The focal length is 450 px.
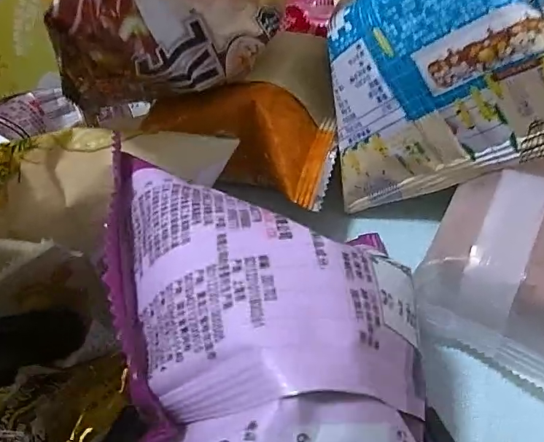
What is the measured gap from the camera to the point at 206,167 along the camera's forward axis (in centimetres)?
15.6

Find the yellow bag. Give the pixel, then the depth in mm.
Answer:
[12,212], 110 mm

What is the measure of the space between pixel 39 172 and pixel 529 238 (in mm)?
146

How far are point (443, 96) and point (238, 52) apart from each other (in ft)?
0.245

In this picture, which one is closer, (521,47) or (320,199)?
(521,47)

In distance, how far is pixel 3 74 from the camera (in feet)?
0.943

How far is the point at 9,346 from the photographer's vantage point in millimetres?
100

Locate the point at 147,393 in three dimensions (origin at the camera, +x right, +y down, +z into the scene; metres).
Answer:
(-0.024, 0.033, 0.080)

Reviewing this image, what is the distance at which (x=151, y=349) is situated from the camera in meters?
0.083

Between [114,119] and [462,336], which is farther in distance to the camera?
[114,119]

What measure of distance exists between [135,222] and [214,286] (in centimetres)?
2.8

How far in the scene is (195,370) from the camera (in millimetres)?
76

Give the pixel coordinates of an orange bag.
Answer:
(267, 132)

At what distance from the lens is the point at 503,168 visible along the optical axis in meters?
0.132

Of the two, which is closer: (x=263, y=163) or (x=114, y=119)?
(x=263, y=163)

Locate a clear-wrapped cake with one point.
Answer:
[530,256]

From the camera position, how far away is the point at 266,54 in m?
0.176

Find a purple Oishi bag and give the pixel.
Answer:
(275,329)

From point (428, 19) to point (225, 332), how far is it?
10.9 cm

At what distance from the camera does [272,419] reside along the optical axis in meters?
0.069

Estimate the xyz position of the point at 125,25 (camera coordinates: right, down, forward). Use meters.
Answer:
(-0.044, -0.061, 0.122)
